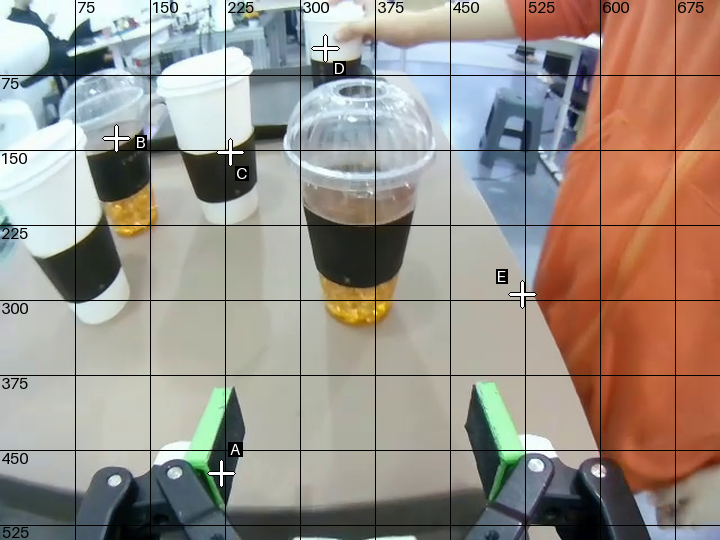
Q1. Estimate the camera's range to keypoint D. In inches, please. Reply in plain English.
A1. The estimated depth of keypoint D from the camera is 19.8 in.

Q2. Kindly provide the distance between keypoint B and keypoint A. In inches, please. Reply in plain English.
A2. The vector from keypoint B to keypoint A has a length of 13.3 in.

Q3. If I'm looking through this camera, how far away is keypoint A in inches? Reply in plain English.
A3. Keypoint A is at a depth of 4.1 in.

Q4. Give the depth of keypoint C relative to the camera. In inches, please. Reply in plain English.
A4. By my estimate, keypoint C is 13.9 in from the camera.

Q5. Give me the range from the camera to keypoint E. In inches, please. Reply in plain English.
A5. Keypoint E lies at roughly 13.6 in from the camera.

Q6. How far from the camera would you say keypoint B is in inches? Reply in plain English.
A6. The depth of keypoint B is 12.4 in.

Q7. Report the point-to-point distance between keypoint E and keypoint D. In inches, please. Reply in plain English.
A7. In the real scene, keypoint E and keypoint D are separated by 16.4 in, point to point.

